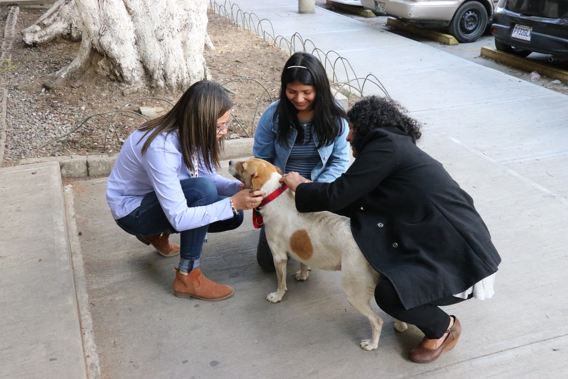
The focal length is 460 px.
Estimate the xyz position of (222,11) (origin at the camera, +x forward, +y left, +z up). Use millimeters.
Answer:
(13359, 1792, 5164)

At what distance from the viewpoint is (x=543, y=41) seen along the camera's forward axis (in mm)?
7500

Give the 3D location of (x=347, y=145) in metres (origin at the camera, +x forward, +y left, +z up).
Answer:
(3.45, -0.47, 0.33)

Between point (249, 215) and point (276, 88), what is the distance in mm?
3219

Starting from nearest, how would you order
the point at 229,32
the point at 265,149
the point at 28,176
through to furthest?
the point at 265,149, the point at 28,176, the point at 229,32

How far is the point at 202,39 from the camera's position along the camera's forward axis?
22.0ft

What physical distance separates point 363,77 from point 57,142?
193 inches

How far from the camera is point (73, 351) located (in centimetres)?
243

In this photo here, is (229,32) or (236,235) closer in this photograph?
(236,235)

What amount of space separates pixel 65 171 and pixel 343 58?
16.0 feet

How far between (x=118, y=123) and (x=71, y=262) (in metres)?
2.74

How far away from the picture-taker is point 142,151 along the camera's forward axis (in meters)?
2.75

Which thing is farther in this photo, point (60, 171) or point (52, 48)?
point (52, 48)

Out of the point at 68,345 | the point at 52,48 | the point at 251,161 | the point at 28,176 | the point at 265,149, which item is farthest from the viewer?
the point at 52,48

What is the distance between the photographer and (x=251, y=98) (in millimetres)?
6645

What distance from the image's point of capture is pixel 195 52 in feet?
21.5

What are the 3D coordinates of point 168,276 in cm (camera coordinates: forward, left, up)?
(338, 85, -64)

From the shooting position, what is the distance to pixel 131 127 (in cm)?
555

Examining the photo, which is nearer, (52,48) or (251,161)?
(251,161)

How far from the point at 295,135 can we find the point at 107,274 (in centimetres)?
171

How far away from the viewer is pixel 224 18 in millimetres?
12172

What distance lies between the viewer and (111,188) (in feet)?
10.0

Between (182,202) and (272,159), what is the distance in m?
0.96
